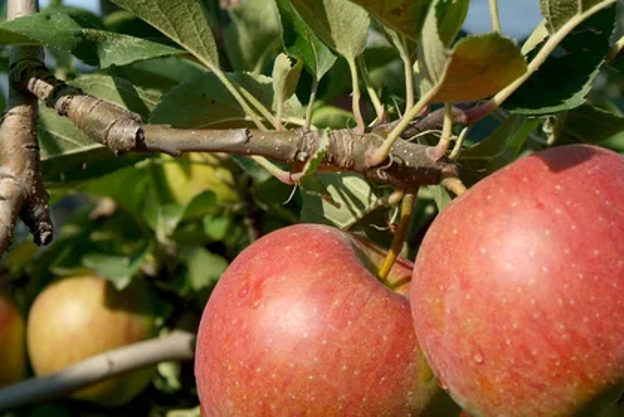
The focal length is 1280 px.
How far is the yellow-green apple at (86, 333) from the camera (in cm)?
54.0
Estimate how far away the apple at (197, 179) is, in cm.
55.6
